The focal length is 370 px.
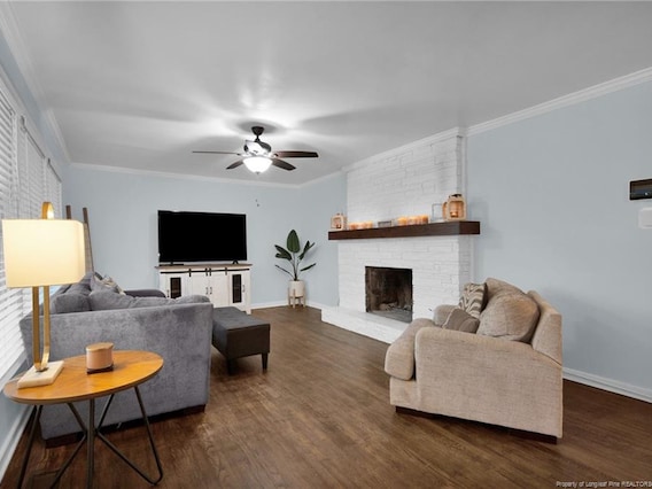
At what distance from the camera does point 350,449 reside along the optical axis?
214cm

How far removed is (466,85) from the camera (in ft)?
9.62

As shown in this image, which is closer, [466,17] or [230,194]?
[466,17]

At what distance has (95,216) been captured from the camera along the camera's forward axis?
17.6 feet

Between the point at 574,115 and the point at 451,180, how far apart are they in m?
1.23

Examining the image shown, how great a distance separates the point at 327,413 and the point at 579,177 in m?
2.83

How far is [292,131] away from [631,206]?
3022mm

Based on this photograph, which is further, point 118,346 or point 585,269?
point 585,269

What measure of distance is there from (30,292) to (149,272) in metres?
3.15

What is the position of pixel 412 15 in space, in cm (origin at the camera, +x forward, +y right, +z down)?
(203, 47, -126)

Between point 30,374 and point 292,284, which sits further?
point 292,284

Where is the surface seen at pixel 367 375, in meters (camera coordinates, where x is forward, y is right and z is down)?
(3.32, 0.37, 1.19)

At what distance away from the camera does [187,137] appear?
4.00m

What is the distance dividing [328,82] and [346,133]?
1262 mm

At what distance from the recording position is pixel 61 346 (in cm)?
207

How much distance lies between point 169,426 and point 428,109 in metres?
3.32

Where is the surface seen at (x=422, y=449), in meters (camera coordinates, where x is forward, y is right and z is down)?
(2.15, 0.56, 1.19)

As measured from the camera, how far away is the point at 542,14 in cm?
207

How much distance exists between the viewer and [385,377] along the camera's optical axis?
3296mm

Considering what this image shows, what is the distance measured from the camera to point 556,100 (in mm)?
3259

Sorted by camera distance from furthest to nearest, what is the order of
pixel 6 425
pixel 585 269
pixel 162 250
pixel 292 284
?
1. pixel 292 284
2. pixel 162 250
3. pixel 585 269
4. pixel 6 425

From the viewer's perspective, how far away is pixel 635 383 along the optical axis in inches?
114

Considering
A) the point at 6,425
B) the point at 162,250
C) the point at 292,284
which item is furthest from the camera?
the point at 292,284
